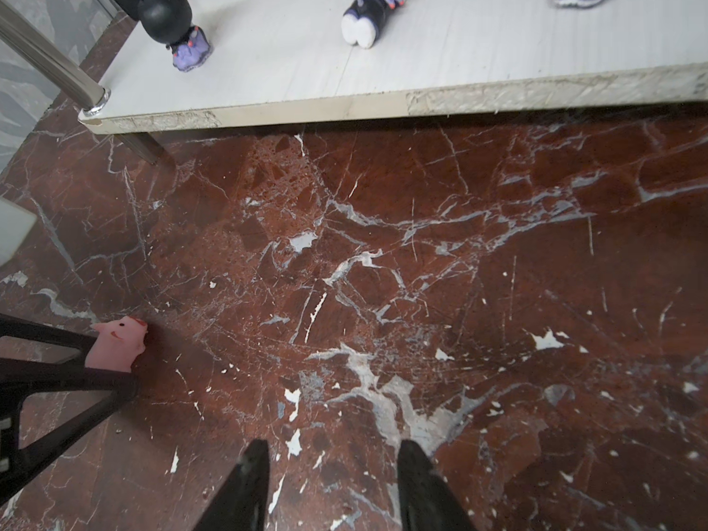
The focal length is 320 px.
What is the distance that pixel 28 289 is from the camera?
0.31m

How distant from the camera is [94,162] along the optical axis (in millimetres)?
366

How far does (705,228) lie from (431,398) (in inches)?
5.99

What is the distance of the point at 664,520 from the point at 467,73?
0.19 metres

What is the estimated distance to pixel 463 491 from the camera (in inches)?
5.87

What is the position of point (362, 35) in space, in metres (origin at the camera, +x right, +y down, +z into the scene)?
(0.004, -0.122, 0.185)

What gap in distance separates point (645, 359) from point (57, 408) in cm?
38.1

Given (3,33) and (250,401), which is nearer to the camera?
(250,401)

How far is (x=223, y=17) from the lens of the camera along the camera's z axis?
0.869 feet

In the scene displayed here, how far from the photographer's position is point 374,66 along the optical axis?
184 mm

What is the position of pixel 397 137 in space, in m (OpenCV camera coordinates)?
(0.031, -0.089, 0.245)

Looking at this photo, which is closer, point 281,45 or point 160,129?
point 281,45

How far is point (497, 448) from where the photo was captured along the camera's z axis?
15.3 centimetres

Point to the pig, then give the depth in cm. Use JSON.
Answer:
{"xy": [117, 347], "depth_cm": 21.2}

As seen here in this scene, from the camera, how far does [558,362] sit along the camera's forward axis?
16.1 centimetres

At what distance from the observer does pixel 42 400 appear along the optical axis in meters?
0.24

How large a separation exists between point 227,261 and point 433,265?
0.15 metres

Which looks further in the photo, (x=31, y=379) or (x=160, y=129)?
(x=160, y=129)
